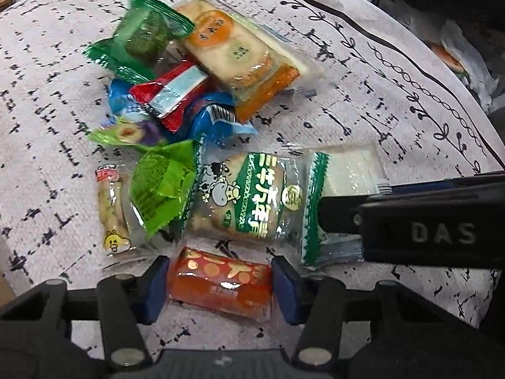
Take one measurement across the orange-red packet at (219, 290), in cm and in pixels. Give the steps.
Real size ≈ 2.6 cm
Edge pixels: (215, 310), (227, 257)
Apparent size = √((227 − 215)² + (310 − 257)²) = 54 px
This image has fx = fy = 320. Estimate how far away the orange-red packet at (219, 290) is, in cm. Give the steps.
Depth = focal length × real size / apparent size = 320 × 2.6 / 54 = 15.4 cm
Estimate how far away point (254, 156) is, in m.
0.174
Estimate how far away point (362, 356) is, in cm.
5.6
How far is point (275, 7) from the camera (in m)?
0.262
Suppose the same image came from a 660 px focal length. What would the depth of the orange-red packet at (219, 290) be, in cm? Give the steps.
Depth = focal length × real size / apparent size = 660 × 2.6 / 54 = 31.8 cm
